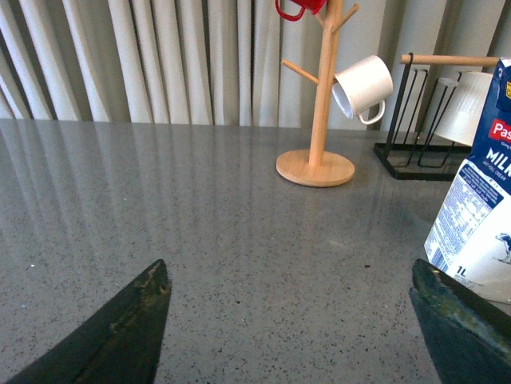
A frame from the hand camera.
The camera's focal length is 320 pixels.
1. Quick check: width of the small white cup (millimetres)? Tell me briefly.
Approximately 84 mm.
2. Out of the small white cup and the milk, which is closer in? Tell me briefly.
Should be the milk.
